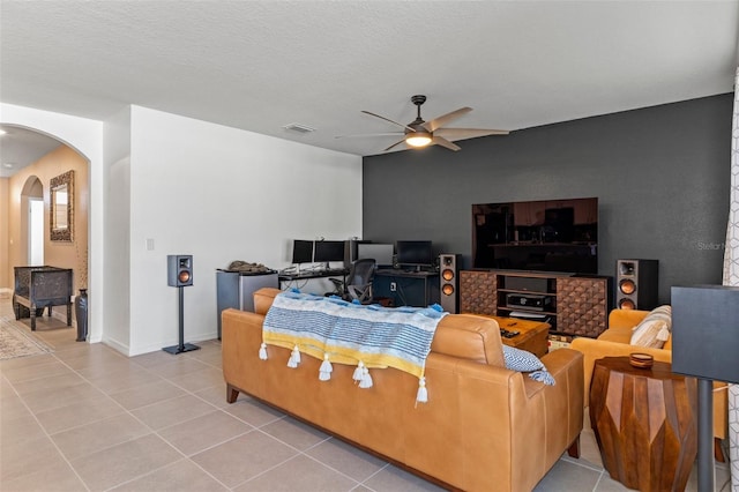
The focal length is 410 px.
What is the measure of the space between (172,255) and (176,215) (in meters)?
0.49

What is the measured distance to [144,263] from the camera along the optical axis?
4.57 metres

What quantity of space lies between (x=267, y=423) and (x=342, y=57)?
2798 mm

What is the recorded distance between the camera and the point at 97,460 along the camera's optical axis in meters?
2.38

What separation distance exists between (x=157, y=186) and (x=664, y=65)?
5113 millimetres

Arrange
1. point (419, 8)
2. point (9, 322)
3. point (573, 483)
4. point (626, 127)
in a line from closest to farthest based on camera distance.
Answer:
point (573, 483)
point (419, 8)
point (626, 127)
point (9, 322)

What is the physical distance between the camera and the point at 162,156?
471 centimetres

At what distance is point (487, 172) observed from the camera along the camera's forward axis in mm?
5895

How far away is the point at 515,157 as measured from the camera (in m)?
5.64

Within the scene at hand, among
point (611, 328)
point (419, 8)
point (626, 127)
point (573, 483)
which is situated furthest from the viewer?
point (626, 127)

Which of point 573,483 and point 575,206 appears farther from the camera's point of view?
point 575,206

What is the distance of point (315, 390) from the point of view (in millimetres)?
2447

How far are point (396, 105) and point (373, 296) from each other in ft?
11.6

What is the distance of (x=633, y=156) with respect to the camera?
4.73 metres

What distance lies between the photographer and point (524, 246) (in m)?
5.37

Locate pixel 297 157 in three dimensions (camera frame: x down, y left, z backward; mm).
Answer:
(-1347, 1100, -6262)

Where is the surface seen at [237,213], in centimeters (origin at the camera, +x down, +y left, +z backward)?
(-44, 176, -547)

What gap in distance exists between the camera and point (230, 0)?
2.47 metres

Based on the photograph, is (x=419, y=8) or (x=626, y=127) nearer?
(x=419, y=8)

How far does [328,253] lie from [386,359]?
455 cm

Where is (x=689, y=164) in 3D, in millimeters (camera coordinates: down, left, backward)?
(-865, -3405, -4363)

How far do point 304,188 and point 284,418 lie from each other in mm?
4064

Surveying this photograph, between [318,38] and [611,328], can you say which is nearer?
[318,38]
